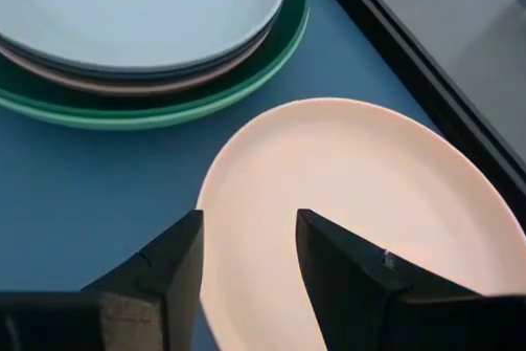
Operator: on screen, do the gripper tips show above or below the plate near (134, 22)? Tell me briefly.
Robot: In the photo, the gripper tips are below the plate near (134, 22).
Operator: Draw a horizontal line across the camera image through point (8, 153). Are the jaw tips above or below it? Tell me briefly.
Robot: The jaw tips appear below point (8, 153) in the camera image.
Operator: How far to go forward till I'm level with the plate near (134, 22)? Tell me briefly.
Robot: It's 0.14 metres.
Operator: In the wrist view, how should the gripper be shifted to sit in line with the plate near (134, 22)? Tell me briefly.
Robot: About 0.06 metres left and 0.06 metres up.
